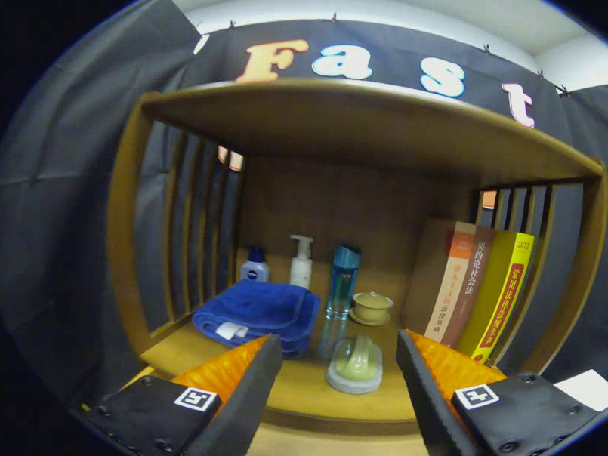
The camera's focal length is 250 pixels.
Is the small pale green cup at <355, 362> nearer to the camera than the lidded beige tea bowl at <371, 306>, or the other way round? the small pale green cup
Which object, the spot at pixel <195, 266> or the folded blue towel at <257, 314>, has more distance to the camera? the spot at pixel <195, 266>
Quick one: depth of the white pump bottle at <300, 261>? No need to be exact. 54 cm
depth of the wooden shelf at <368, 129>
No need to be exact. 29 cm
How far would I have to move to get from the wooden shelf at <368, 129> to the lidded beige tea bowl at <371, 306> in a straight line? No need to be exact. 38 cm
